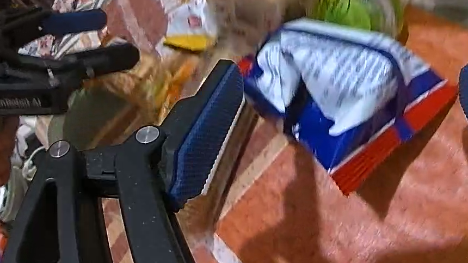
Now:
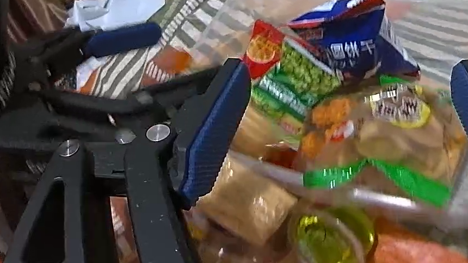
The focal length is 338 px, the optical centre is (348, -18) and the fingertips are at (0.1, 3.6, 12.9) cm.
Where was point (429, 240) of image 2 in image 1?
[464, 28]
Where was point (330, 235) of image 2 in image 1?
out of view
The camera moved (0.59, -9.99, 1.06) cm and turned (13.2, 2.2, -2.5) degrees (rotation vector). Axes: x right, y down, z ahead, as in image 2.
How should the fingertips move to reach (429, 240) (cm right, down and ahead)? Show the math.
Same point in image 1: (464, 28)
Lens distortion: too large to triangulate
Depth ~ 17.2 cm
Right of the camera ~ 5.4 cm
Down from the camera ~ 17.3 cm
From the fingertips = (right, down, depth) - fingertips = (5.4, 17.3, 17.2) - (0.1, 3.6, 12.9) = (5.3, 13.7, 4.3) cm
Would the fingertips close on that exact spot? no
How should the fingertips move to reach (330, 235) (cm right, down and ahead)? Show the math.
Same point in image 1: out of view, so can't triangulate
Depth ~ 15.5 cm
Right of the camera ~ -1.0 cm
Down from the camera ~ 14.8 cm
From the fingertips = (right, down, depth) - fingertips = (-1.0, 14.8, 15.5) - (0.1, 3.6, 12.9) = (-1.1, 11.2, 2.6) cm
Would the fingertips close on that exact spot? no
